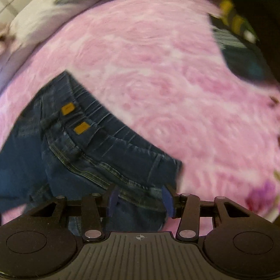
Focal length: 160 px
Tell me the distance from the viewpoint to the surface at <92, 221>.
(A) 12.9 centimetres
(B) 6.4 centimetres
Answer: (B)
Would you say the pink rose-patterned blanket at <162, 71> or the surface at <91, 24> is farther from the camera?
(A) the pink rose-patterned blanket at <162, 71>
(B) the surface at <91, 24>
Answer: (B)
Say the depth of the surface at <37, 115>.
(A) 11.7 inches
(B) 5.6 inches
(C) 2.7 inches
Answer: (A)
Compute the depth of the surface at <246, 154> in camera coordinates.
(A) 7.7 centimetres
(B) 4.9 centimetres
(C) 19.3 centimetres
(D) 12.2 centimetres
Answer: (C)
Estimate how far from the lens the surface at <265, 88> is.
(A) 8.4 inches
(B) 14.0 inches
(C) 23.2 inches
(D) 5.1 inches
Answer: (A)
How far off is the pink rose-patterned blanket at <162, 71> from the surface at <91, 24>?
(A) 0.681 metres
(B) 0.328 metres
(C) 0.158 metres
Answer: (B)
